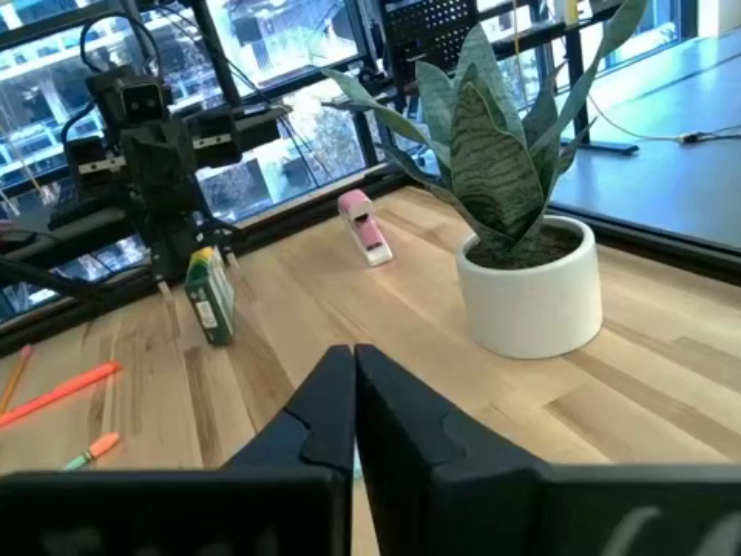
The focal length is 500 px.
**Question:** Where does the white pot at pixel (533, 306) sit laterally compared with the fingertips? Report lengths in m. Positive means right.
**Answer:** 0.14

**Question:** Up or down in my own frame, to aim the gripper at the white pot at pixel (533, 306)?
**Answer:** down

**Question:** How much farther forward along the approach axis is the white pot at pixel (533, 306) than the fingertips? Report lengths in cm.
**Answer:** 22

